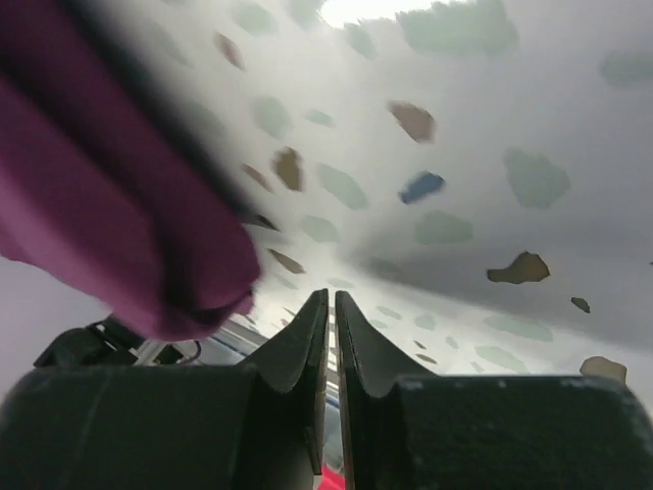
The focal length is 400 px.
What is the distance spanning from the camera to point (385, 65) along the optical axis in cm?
8.0

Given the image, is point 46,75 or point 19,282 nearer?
point 46,75

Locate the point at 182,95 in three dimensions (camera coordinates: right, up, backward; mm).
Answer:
(-49, 51, -129)

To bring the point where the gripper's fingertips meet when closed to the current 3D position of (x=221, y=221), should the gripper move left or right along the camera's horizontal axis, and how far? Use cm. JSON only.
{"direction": "left", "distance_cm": 4.2}

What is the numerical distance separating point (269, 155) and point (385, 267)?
0.06m

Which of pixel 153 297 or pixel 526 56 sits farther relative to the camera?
pixel 153 297

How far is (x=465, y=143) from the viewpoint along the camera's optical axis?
0.08 m

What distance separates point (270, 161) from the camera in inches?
5.11

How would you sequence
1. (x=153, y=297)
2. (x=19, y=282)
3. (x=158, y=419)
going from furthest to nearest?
(x=19, y=282), (x=153, y=297), (x=158, y=419)

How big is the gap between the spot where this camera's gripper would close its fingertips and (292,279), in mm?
56

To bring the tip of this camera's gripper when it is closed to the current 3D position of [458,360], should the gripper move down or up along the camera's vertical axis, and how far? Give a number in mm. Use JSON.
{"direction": "down", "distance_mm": 28}

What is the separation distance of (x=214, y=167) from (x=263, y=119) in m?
0.05

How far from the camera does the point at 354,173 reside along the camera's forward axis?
0.11 metres

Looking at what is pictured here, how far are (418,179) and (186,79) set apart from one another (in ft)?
0.25

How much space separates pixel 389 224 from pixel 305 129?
0.121 ft

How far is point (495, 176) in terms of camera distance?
0.281 feet

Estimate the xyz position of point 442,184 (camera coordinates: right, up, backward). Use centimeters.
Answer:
(2.6, 1.6, -9.6)

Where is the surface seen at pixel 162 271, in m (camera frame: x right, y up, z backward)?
(-0.061, -0.007, -0.142)

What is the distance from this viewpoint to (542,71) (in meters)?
0.06

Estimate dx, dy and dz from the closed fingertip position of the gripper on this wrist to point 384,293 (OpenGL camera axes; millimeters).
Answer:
(21, 1, -9)

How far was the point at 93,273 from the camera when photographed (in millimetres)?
123

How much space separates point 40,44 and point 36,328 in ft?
2.67

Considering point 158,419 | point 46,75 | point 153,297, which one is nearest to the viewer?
point 158,419

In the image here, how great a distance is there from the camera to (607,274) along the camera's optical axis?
8.9cm

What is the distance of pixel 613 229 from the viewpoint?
0.08 metres

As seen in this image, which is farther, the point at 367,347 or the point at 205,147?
the point at 205,147
